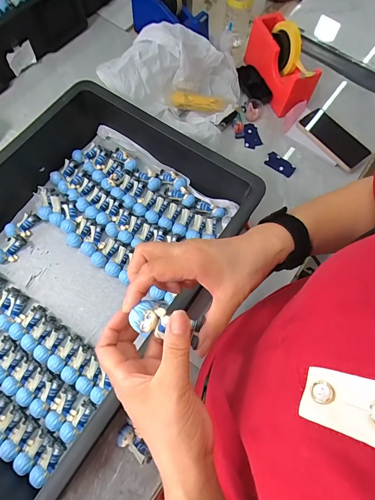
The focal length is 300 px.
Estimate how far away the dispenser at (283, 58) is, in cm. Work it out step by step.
Edges: (256, 18), (307, 102)
Real size ≈ 20.3 cm
Size in pixels = √((307 − 256)² + (102 − 18)²) = 98 px
Depth = focal length × real size ÷ size in pixels = 300 × 20.3 ÷ 98 = 62.1 cm
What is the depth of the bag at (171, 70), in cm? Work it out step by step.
Edges: (99, 65), (218, 134)
Real size ≈ 28.4 cm
Size in pixels = √((218 − 99)² + (134 − 65)²) = 138 px
Depth = focal length × real size ÷ size in pixels = 300 × 28.4 ÷ 138 = 61.7 cm
